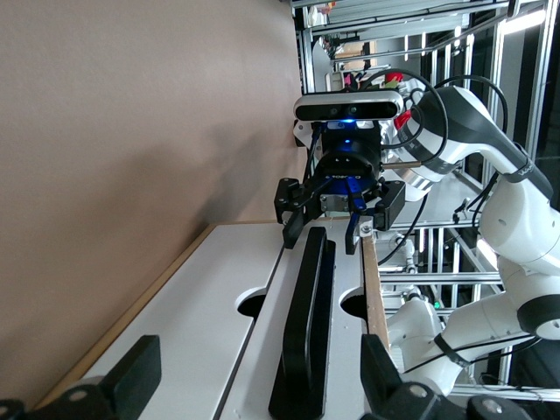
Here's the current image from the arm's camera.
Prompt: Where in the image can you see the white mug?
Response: This photo doesn't show any white mug.

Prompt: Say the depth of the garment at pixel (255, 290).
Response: I don't see the garment anywhere in the frame.

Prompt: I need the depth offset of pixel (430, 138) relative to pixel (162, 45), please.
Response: About 125 millimetres.

